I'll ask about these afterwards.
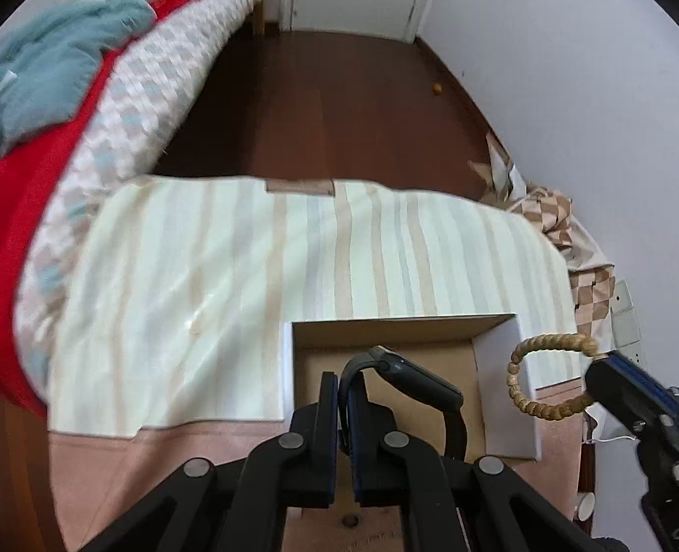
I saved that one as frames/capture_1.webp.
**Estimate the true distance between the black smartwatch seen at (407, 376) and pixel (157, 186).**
approximately 0.332 meters

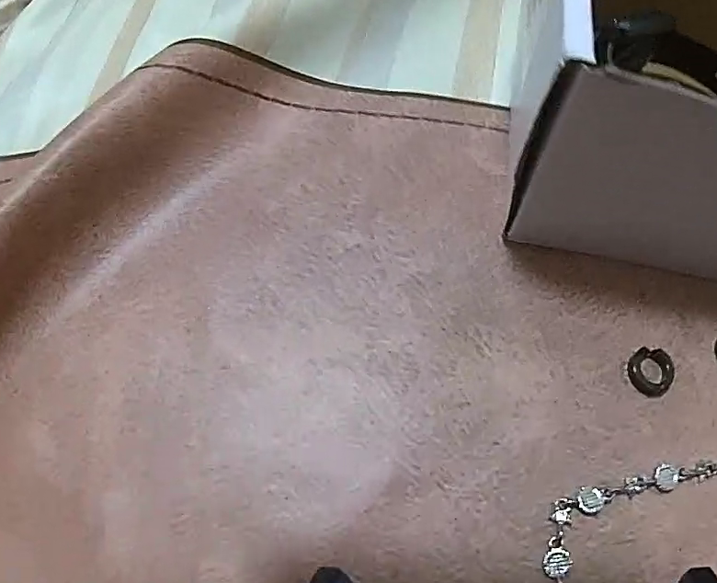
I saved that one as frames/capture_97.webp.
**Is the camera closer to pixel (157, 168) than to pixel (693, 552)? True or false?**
false

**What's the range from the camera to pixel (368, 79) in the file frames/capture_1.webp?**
approximately 1.278 meters

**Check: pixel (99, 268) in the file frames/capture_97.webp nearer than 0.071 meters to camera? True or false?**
false

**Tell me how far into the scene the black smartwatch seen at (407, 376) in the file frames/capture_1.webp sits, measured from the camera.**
approximately 0.097 meters

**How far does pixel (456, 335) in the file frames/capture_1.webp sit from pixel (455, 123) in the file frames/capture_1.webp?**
approximately 1.313 meters

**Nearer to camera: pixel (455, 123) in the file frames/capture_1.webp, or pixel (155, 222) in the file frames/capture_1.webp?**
pixel (155, 222) in the file frames/capture_1.webp

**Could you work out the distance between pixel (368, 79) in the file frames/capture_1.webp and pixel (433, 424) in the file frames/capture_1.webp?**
approximately 1.527 meters

